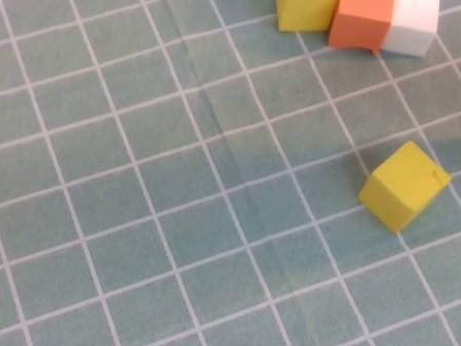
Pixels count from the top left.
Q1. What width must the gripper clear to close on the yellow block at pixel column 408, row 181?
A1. 4.7 cm

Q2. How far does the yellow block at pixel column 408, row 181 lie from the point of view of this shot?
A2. 37.7 cm

